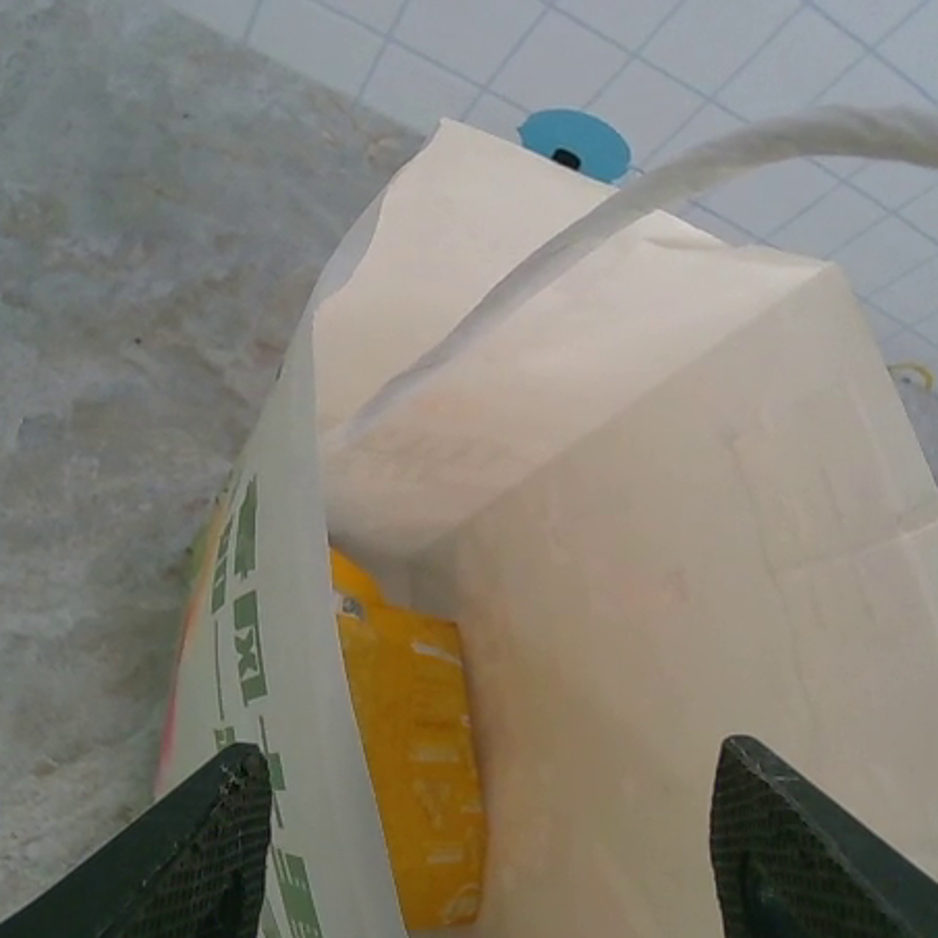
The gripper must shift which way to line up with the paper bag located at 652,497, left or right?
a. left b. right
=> b
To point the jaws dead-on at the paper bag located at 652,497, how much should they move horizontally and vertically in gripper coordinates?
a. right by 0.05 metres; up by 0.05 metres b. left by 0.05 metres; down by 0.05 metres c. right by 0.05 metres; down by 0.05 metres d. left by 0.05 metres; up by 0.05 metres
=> c
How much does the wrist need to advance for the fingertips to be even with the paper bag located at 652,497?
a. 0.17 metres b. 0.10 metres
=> a
